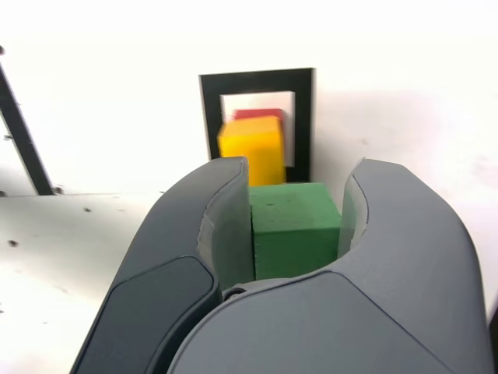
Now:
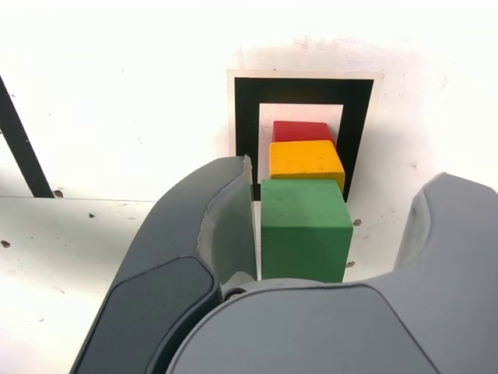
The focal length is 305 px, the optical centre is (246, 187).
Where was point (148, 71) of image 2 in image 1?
[129, 75]
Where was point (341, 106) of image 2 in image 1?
[291, 92]
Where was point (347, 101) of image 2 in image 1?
[294, 88]
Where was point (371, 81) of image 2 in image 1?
[310, 69]
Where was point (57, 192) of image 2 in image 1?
[57, 189]
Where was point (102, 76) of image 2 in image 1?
[92, 82]
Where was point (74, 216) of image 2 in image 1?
[72, 211]
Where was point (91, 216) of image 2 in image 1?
[87, 210]
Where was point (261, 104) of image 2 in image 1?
[222, 95]
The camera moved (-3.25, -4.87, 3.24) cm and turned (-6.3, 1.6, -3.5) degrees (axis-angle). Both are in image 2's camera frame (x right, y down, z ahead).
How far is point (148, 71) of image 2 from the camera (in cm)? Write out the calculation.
In image 1: (129, 75)
Lens distortion: small
With the camera's turn undone = (129, 75) rotated by (6.3, -1.6, 3.5) degrees = (122, 26)
Shift in y = 26 - 71 = -45 px
Pixels from centre = 26 - 187 = -161 px
Depth = (focal length * move down - pixels from centre * move ahead) / shift = (305 * (-4.87) - (-161) * 3.24) / (-45) = (-1485.35 - (-521.64)) / (-45) = -963.71 / (-45) = 21.4 cm
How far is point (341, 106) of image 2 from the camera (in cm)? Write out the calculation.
In image 1: (291, 92)
Lens distortion: small
With the camera's turn undone = (291, 92) rotated by (6.3, -1.6, 3.5) degrees = (291, 57)
Shift in x = 291 - 341 = -50 px
Pixels from centre = 291 - 246 = 45 px
Depth = (focal length * move right - pixels from centre * move ahead) / shift = (305 * (-3.25) - 45 * 3.24) / (-50) = (-991.25 - 145.8) / (-50) = -1137.05 / (-50) = 22.7 cm
